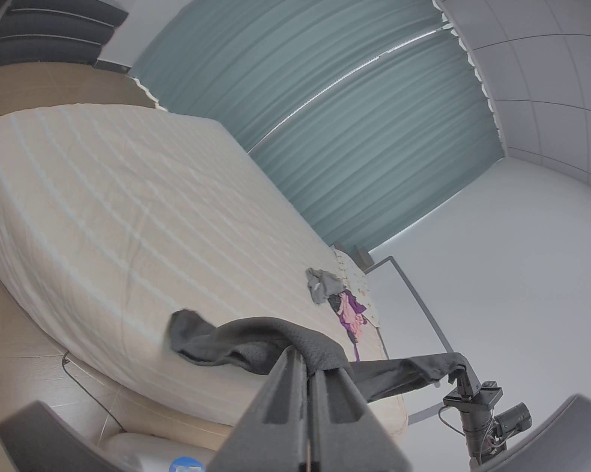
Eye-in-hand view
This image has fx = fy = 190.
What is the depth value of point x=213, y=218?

About 24.5 inches.

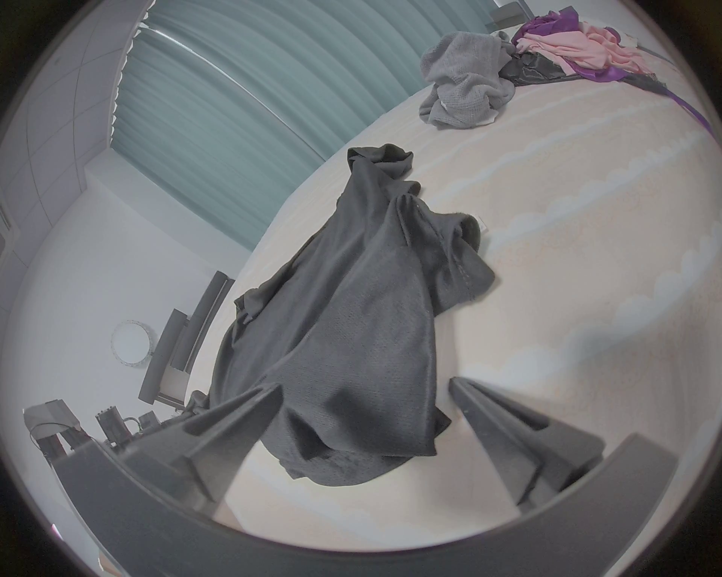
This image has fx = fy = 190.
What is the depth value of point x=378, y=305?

About 4.4 inches.

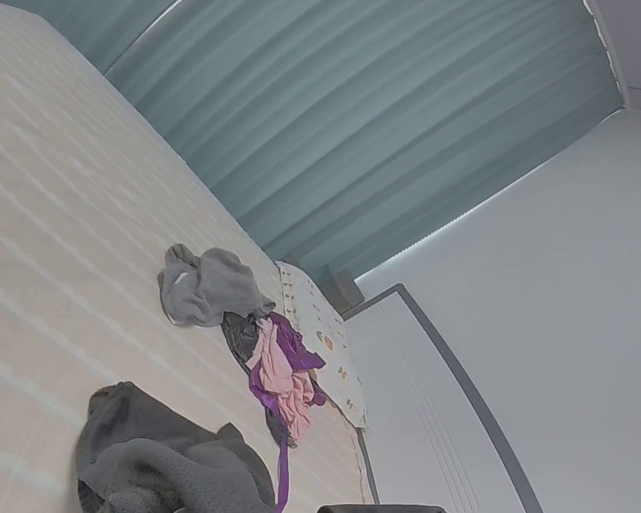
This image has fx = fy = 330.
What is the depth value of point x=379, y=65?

About 63.5 inches.

